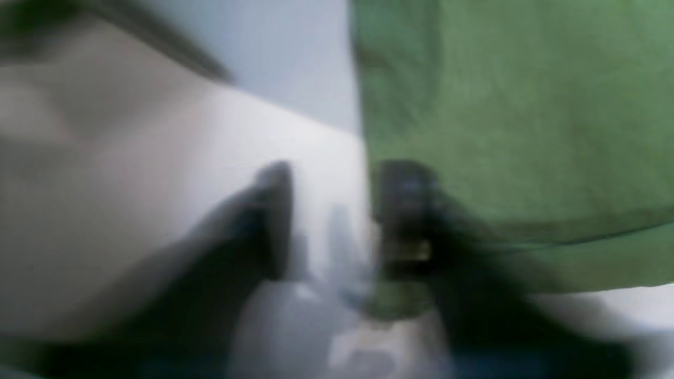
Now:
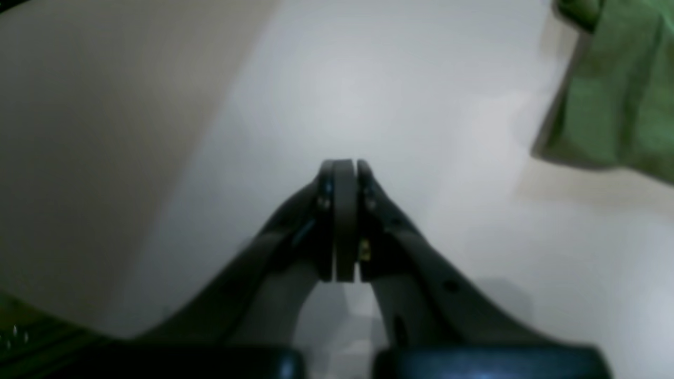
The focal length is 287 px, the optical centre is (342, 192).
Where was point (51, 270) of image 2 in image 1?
out of view
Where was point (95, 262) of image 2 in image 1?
out of view
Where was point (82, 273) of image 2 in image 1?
out of view
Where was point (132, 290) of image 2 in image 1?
out of view
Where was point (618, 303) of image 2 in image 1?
out of view
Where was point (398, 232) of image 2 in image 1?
on the gripper
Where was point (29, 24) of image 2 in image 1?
out of view
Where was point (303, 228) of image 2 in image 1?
on the gripper
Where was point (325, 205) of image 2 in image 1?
on the gripper
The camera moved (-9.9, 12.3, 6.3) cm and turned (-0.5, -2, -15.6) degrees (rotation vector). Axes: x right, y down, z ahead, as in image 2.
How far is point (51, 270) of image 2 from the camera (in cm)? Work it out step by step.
Match in image 1: out of view, so can't triangulate
Estimated depth ~ 24.1 cm
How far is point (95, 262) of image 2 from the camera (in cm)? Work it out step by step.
Match in image 1: out of view, so can't triangulate
Estimated depth ~ 23.2 cm
